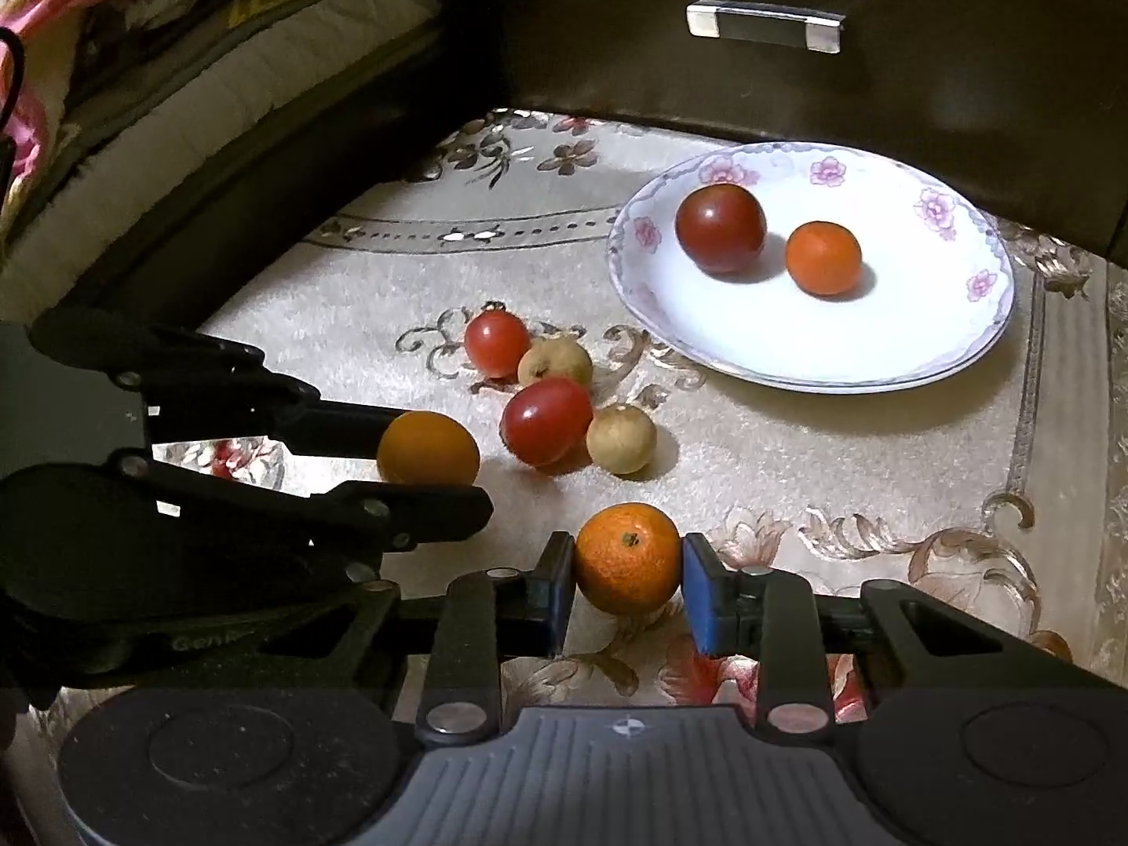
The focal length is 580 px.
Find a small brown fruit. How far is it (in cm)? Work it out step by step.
Pixel: (621, 439)
Edges: (612, 473), (629, 405)
Size in pixels = sqrt((629 - 612)^2 + (473 - 405)^2) = 70 px
Physical size ≈ 2.5 cm
Depth = focal length * physical size / size in pixels = 580 * 2.5 / 70 = 20.7 cm
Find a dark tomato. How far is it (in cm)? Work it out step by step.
Pixel: (721, 227)
Edges: (679, 243), (764, 215)
Size in pixels = sqrt((764 - 679)^2 + (243 - 215)^2) = 89 px
Physical size ≈ 4.0 cm
Depth = focal length * physical size / size in pixels = 580 * 4.0 / 89 = 26.1 cm
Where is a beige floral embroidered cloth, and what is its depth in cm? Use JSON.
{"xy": [1061, 489], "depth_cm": 18.0}
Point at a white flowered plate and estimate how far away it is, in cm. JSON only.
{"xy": [931, 304], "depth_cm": 23.5}
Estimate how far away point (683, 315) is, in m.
0.249
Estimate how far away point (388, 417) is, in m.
0.181
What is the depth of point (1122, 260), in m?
0.243
